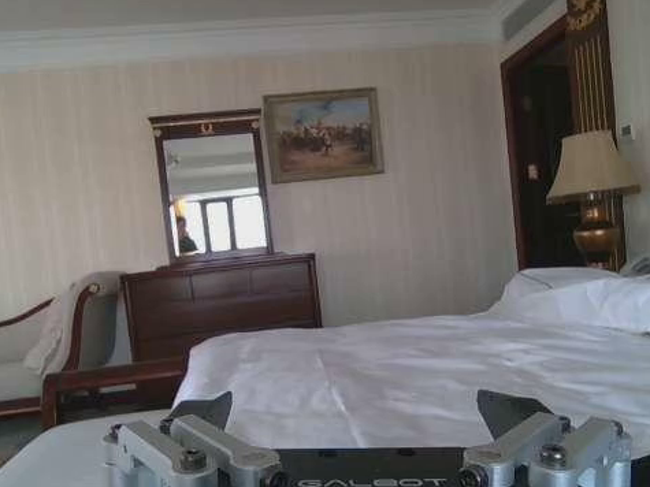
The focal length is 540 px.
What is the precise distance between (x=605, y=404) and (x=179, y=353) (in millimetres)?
2741

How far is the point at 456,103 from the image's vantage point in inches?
157.41

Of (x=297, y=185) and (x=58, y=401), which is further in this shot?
(x=297, y=185)

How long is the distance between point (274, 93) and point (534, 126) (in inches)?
72.87

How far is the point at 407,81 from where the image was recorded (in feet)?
12.959

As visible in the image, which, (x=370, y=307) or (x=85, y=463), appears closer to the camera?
(x=85, y=463)

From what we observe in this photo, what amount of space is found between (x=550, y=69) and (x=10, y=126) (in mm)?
3655

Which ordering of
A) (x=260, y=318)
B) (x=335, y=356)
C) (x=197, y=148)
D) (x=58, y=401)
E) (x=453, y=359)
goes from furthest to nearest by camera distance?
(x=197, y=148)
(x=260, y=318)
(x=58, y=401)
(x=335, y=356)
(x=453, y=359)

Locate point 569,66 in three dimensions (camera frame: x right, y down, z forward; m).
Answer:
(1.416, -1.020, 3.164)

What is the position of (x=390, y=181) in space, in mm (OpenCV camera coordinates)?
(474, -442, 3914)

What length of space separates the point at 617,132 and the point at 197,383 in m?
2.589

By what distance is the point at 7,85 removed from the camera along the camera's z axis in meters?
3.571

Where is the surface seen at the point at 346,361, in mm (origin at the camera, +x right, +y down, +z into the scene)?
(52, 276, 1239)

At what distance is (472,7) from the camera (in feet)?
12.985

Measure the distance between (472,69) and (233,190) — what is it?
1.962 m

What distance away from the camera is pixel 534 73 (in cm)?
385.3

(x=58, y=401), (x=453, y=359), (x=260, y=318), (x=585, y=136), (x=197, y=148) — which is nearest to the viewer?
(x=453, y=359)

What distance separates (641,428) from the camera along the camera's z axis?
0.716 metres

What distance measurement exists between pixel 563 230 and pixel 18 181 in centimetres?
372.0

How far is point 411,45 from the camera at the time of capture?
3961mm

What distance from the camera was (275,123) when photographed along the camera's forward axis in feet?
12.454

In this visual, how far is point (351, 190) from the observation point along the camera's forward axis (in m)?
3.872
